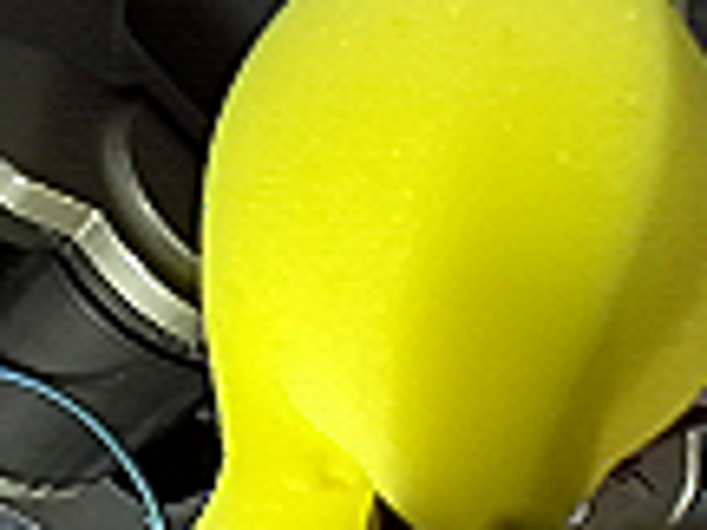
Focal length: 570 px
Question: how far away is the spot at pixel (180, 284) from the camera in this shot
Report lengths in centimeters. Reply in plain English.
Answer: The distance between the lens and the spot at pixel (180, 284) is 20.4 cm.

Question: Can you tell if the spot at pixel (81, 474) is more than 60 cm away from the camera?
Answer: no

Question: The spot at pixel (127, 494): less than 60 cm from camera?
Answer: yes

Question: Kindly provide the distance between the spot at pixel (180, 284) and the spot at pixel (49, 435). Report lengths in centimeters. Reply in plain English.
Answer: The distance of the spot at pixel (180, 284) from the spot at pixel (49, 435) is about 11.1 cm.

